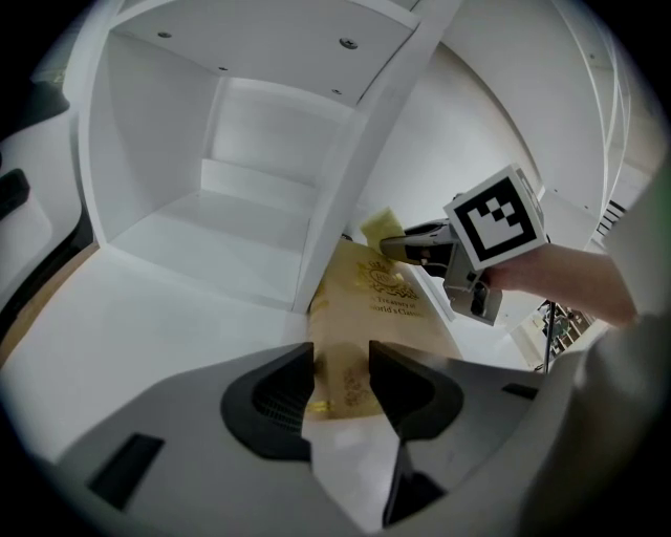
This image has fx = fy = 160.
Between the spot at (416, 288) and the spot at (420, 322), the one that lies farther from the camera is the spot at (416, 288).
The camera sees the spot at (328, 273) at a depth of 17 centimeters.
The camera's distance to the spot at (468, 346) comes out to 23 centimeters.
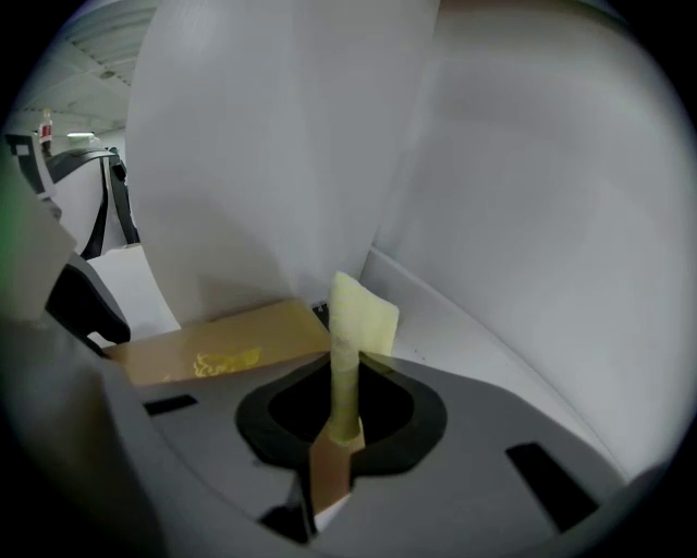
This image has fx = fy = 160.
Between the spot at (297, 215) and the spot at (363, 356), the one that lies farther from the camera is the spot at (297, 215).
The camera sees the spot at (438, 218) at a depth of 17 centimeters.
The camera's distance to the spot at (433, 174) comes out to 16 centimeters.
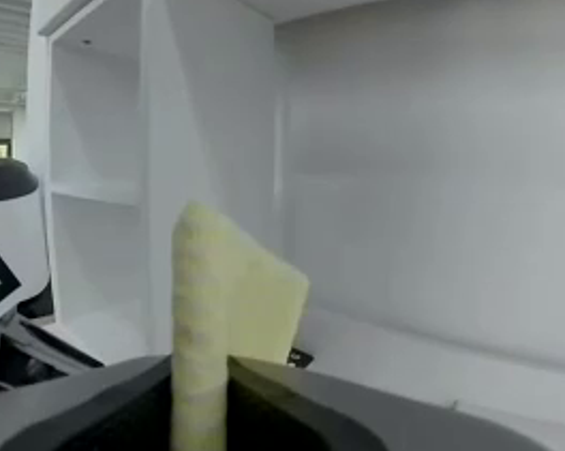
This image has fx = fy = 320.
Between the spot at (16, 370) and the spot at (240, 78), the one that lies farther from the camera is the spot at (240, 78).
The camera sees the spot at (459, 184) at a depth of 38 centimeters.
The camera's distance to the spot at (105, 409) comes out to 6 centimeters.
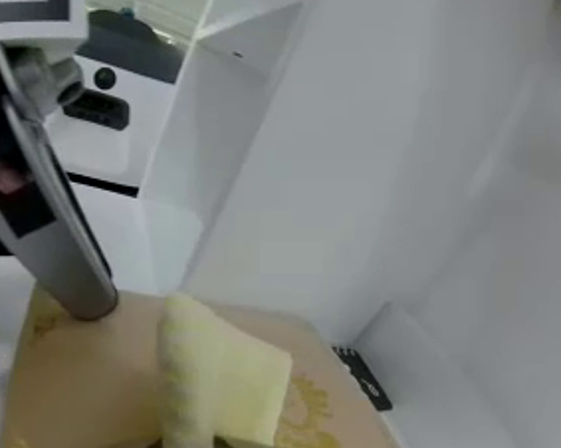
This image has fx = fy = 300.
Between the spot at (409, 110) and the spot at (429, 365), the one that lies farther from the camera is the spot at (429, 365).
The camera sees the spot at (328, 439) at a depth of 14 centimeters.
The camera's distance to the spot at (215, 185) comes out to 46 centimeters.
